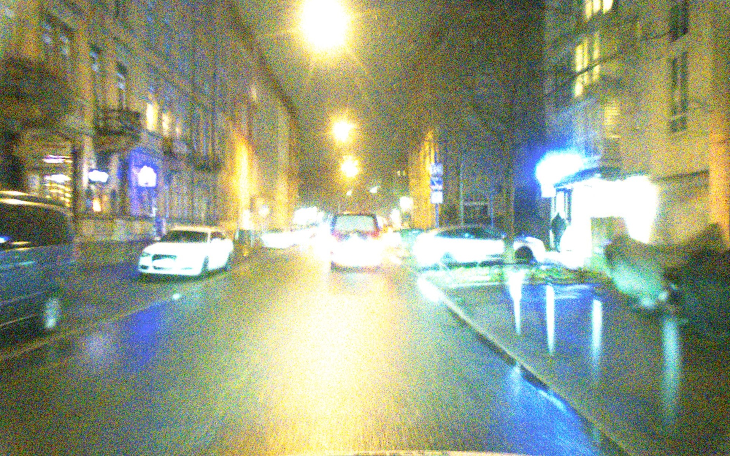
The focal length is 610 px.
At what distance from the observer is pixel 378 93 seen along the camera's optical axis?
15437 mm

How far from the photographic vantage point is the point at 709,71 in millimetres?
17448

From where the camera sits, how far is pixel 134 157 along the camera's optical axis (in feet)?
82.6

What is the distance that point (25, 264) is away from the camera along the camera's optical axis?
25.6ft

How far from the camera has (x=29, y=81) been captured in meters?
16.9

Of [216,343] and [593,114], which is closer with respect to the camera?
[216,343]

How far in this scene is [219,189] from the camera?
4027 cm

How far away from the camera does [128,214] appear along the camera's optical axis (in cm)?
2480

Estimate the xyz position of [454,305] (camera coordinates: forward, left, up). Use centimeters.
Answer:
(1239, -169, -156)

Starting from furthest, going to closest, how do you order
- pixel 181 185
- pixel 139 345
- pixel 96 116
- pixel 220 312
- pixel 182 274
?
pixel 181 185 > pixel 96 116 > pixel 182 274 > pixel 220 312 > pixel 139 345

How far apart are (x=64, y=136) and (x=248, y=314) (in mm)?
9895

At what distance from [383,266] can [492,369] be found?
14092 mm

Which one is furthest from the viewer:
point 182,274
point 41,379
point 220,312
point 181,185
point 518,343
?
point 181,185

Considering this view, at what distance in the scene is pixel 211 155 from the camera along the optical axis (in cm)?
3865

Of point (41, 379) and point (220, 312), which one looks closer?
point (41, 379)

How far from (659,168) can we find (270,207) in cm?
4119

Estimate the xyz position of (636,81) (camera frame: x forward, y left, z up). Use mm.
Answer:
(23719, -10244, 5268)

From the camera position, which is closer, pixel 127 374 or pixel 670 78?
pixel 127 374

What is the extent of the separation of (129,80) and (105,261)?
750cm

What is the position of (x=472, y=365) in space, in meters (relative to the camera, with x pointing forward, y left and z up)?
(7.22, -1.20, -1.59)

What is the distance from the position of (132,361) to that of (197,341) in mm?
1239

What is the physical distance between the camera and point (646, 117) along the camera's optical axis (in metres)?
22.9

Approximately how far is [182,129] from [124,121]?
10.9 m
